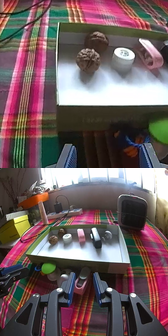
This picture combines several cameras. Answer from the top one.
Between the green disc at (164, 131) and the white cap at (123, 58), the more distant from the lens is the white cap.
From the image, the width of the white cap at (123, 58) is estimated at 3 cm.
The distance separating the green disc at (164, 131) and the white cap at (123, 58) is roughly 11 cm.
